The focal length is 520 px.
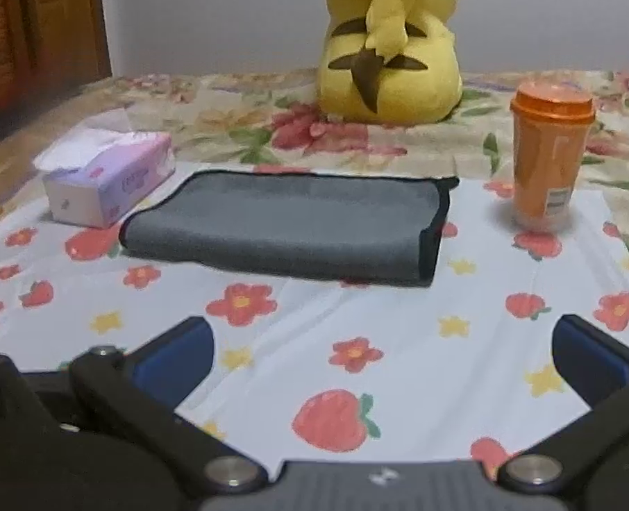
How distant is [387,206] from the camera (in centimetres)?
50.6

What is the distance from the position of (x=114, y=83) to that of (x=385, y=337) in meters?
0.97

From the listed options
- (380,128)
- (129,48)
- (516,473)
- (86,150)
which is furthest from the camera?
(129,48)

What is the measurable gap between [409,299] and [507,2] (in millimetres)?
1504

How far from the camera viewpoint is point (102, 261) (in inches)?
18.62

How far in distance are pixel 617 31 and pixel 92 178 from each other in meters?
1.69

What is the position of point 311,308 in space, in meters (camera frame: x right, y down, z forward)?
(-0.003, 0.041, 0.397)

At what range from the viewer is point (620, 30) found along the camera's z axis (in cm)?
140.5

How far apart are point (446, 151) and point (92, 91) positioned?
30.66 inches

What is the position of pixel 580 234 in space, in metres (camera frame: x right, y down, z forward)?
(0.255, -0.017, 0.450)

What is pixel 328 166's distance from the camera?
2.193 feet

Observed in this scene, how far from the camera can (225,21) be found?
178.5 centimetres

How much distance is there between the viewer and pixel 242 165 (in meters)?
0.70

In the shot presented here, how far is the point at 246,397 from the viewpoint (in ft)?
1.06

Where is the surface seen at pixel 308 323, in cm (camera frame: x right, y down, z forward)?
(-0.5, 5.0, 38.3)

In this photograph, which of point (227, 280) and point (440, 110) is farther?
point (440, 110)

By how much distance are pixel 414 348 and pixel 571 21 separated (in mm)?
1596

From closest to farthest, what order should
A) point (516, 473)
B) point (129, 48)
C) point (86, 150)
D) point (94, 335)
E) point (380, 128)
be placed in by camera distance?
point (516, 473)
point (94, 335)
point (86, 150)
point (380, 128)
point (129, 48)

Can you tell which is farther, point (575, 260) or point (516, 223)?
point (516, 223)

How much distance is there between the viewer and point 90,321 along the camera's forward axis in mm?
398

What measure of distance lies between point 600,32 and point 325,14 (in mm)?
973

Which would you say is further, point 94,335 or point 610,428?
point 94,335

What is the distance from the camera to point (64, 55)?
1711 millimetres
